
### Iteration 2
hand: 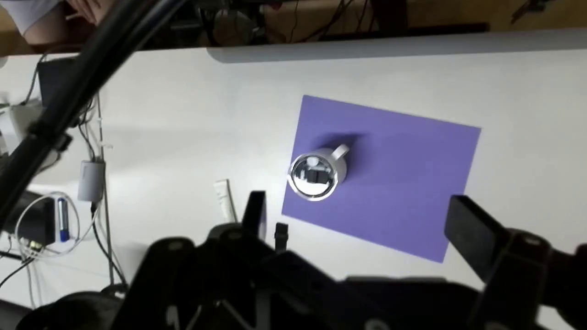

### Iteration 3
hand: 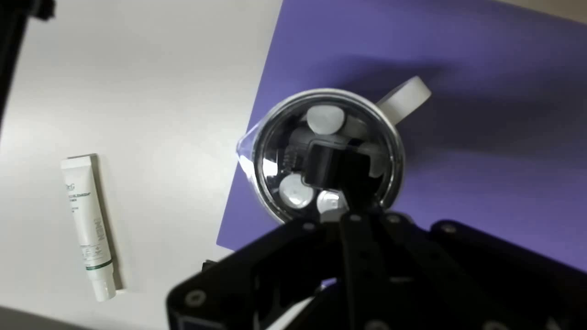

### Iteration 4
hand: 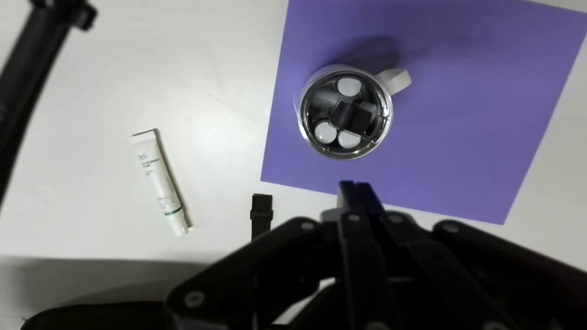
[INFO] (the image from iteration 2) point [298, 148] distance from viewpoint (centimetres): 69
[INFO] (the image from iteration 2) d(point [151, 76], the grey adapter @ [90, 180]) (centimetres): 31
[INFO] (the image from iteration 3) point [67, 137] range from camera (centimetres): 33
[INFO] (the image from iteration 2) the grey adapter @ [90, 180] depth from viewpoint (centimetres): 85
